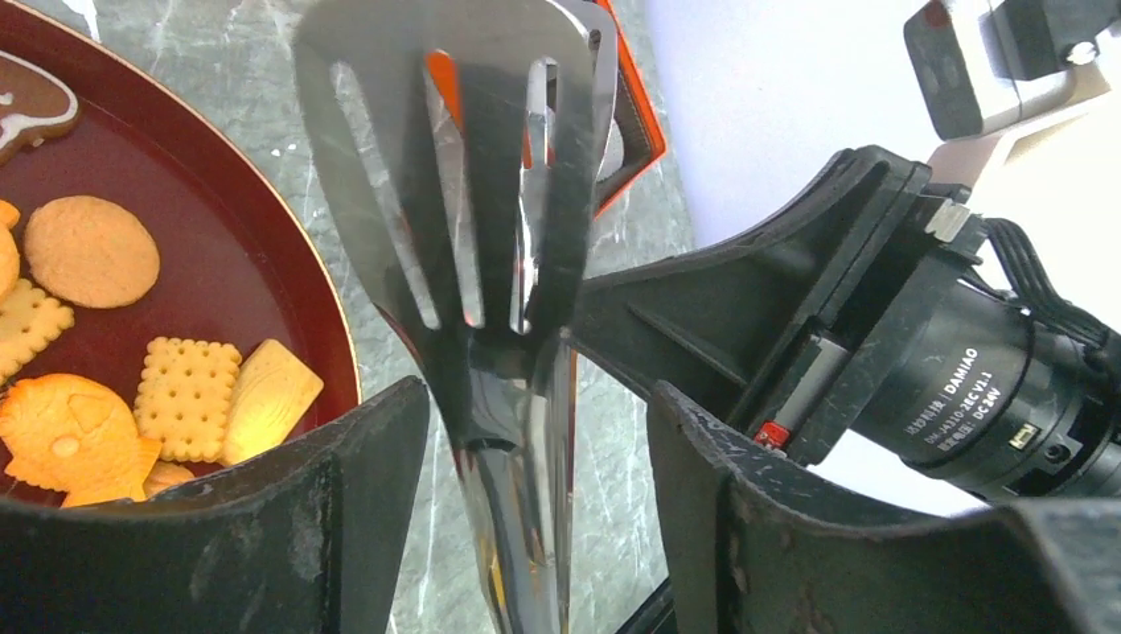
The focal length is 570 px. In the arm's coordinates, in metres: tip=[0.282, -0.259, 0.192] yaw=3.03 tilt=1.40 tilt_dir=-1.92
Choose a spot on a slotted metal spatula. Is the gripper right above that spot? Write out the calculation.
Slotted metal spatula: at (492, 359)
Spot straight below the gripper: (227, 449)
Error right in the image ≈ -0.032 m, after correcting for the viewing angle (in raw pixels, the point is right of the landing spot)
Error up in the image ≈ -0.004 m
Image right, in the arm's axes = (cos(yaw), sin(yaw)) = (cos(3.03), sin(3.03)) = (-0.994, 0.111)
Image up, in the arm's axes = (-sin(yaw), cos(yaw)) = (-0.111, -0.994)
Move = error right · image right + error up · image up = -0.032 · (-0.994, 0.111) + (-0.004) · (-0.111, -0.994) = (0.032, 0.000) m
Goal = tip + move = (0.282, -0.259) + (0.032, 0.000) = (0.314, -0.259) m
Length of the move = √(0.032² + 0.000²) = 0.032 m
Lined up (within 0.02 m)? 0.032 ≥ 0.02, so no
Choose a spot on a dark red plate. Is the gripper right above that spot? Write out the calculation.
Dark red plate: at (243, 291)
Spot straight below the gripper: (227, 449)
Error right in the image ≈ -0.010 m, after correcting for the viewing angle (in raw pixels, the point is right of the landing spot)
Error up in the image ≈ 0.071 m
Image right, in the arm's axes = (cos(yaw), sin(yaw)) = (cos(3.03), sin(3.03)) = (-0.994, 0.111)
Image up, in the arm's axes = (-sin(yaw), cos(yaw)) = (-0.111, -0.994)
Move = error right · image right + error up · image up = -0.010 · (-0.994, 0.111) + 0.071 · (-0.111, -0.994) = (0.002, -0.072) m
Goal = tip + move = (0.282, -0.259) + (0.002, -0.072) = (0.284, -0.331) m
Length of the move = √(0.002² + (-0.072)²) = 0.072 m
Lined up (within 0.02 m)? 0.072 ≥ 0.02, so no
